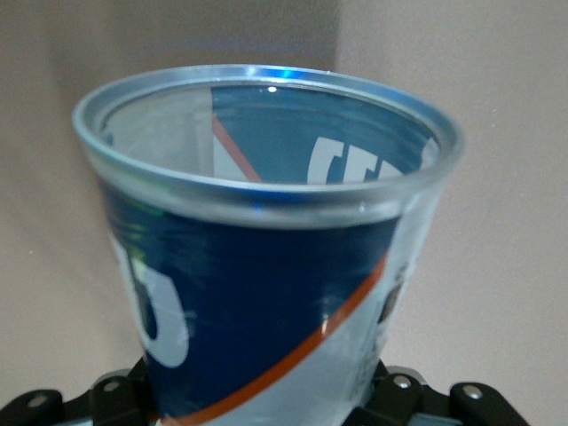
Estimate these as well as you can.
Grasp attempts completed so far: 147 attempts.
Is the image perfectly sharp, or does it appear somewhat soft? The image appears somewhat soft and slightly grainy.
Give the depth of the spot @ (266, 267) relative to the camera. Seen from the camera, the spot @ (266, 267) lies at a depth of 0.089 m.
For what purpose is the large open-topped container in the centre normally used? It is normally used for holding a drink.
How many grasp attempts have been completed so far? A total of 147 grasp attempts have been completed so far.
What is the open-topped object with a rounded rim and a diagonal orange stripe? A plastic cup
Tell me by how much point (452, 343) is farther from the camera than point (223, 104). The extra depth of point (452, 343) over point (223, 104) is 0.053 m.
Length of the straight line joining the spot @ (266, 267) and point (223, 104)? Measured point to point, the spot @ (266, 267) and point (223, 104) are 0.087 m apart.
